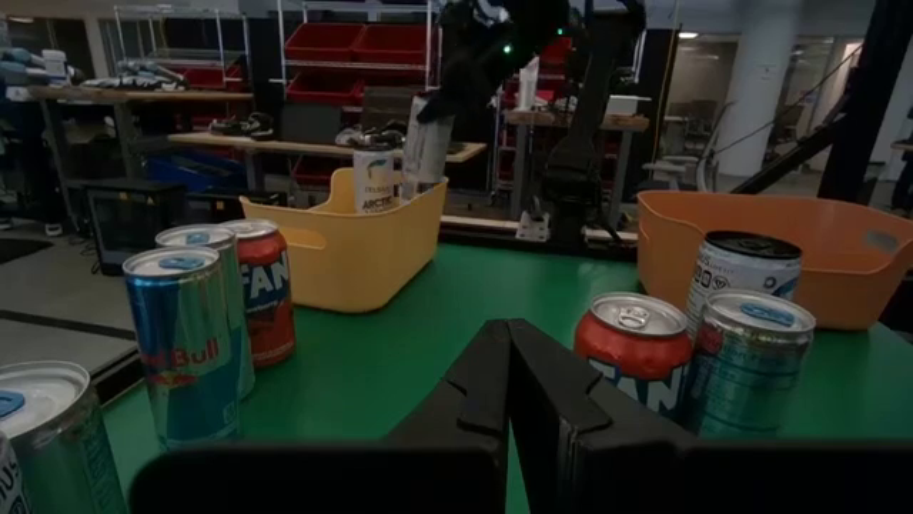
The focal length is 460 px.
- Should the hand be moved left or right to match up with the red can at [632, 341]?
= right
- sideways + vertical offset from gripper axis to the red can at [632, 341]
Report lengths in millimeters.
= right 83, then down 71
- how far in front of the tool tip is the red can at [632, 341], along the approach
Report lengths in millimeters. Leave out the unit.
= 125
